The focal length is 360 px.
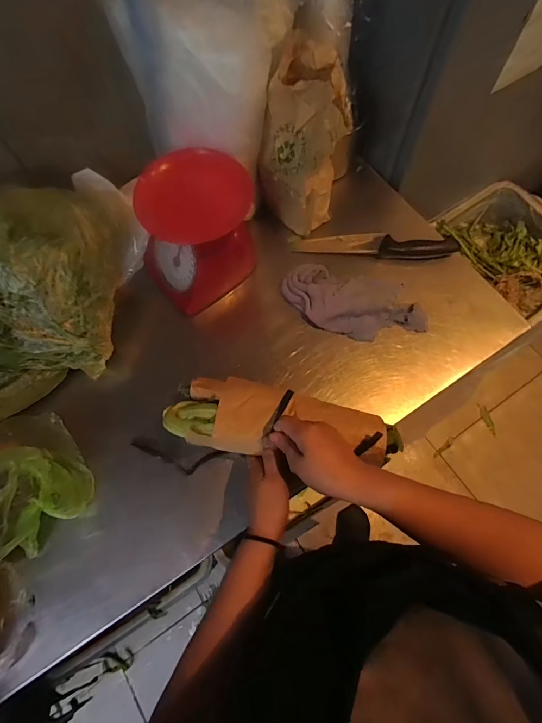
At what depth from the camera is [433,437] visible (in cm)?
136.7

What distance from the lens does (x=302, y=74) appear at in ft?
1.662

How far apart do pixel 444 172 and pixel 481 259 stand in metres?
0.477

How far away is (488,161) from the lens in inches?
44.99

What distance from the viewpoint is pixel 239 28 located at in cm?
41.6

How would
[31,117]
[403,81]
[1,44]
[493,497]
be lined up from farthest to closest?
[493,497] → [403,81] → [31,117] → [1,44]

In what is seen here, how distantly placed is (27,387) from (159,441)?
20.9cm

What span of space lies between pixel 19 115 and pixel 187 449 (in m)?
0.526

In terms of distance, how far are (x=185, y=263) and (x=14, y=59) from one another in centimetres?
32.0

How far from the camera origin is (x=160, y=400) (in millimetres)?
781

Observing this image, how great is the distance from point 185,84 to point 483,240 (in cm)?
93.9

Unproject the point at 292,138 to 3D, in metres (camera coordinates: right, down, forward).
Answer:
(0.031, -0.322, 0.526)

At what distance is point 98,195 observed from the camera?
0.540m

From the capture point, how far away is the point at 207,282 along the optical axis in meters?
0.588

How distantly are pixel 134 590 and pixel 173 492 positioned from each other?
0.130 meters

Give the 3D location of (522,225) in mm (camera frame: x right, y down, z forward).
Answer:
(704, -378, 1012)

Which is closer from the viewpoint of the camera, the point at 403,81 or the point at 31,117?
the point at 31,117

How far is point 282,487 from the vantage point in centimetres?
41.8

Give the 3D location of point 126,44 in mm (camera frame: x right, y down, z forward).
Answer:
(-184, -404, 465)

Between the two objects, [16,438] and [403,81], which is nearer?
[16,438]

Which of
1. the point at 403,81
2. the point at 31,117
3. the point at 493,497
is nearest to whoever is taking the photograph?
the point at 31,117

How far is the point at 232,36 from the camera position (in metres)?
0.420

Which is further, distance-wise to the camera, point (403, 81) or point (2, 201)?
point (403, 81)
